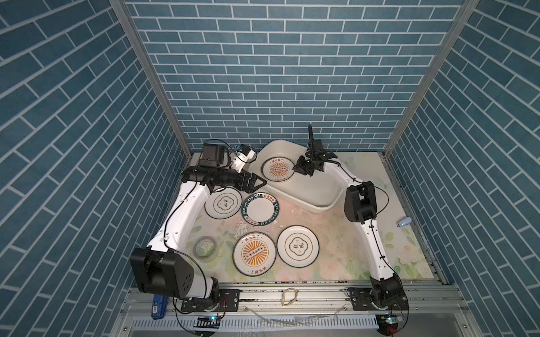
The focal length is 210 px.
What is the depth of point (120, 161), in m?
0.728
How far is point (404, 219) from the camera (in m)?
0.943
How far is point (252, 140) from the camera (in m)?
1.200
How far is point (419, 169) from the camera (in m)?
0.993
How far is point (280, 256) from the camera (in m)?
0.837
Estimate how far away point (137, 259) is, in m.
0.402
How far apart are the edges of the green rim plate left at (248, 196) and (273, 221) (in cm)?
17.8
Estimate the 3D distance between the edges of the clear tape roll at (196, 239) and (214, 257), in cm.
10.6
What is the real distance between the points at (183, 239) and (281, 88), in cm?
76.7
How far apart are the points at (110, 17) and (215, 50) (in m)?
0.341
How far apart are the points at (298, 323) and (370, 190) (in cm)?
51.9
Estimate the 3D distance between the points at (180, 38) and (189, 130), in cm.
45.8
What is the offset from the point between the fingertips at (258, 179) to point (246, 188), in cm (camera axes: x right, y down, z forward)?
-3.2, 2.8, -8.5
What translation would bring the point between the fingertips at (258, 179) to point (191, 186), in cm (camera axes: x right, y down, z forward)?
-14.2, 0.9, -24.9
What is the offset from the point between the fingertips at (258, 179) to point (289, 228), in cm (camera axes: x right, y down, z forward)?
12.1, 22.2, 14.7
